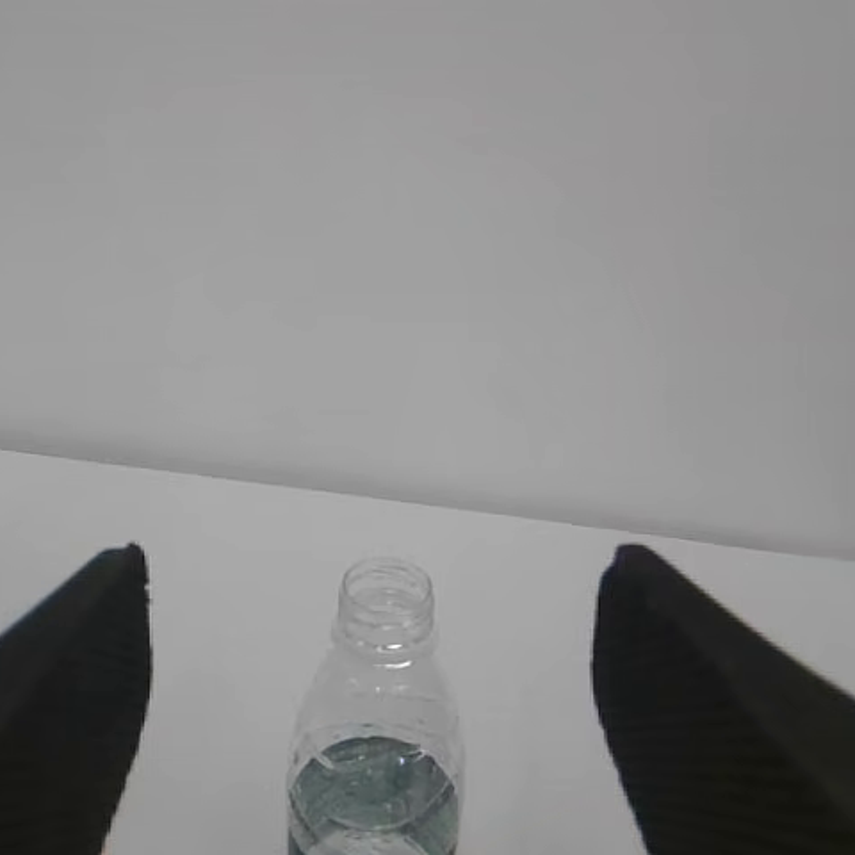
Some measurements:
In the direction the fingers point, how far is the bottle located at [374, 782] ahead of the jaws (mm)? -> Something like 98 mm.
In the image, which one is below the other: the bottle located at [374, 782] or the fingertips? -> In the image, the bottle located at [374, 782] is below the fingertips.
